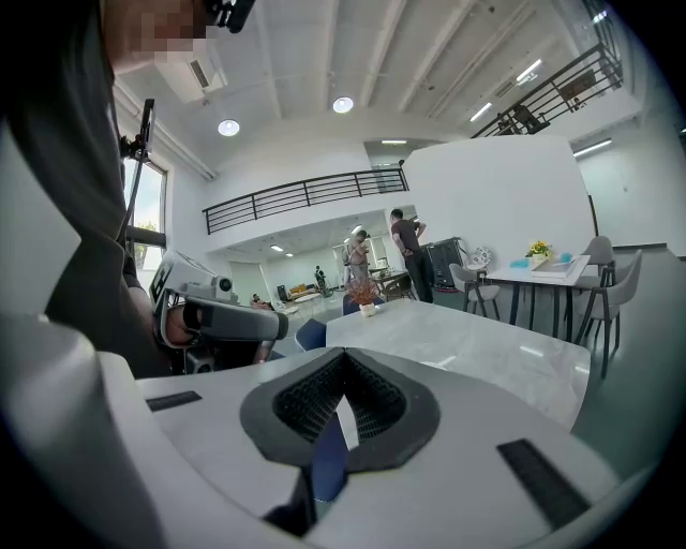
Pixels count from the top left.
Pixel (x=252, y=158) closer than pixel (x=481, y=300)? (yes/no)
No
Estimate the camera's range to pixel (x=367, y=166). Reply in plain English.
Estimated at 4.41 meters.
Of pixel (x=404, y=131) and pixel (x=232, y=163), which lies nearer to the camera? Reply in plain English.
That would be pixel (x=232, y=163).
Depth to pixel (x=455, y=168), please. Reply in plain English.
Approximately 2.70 meters.
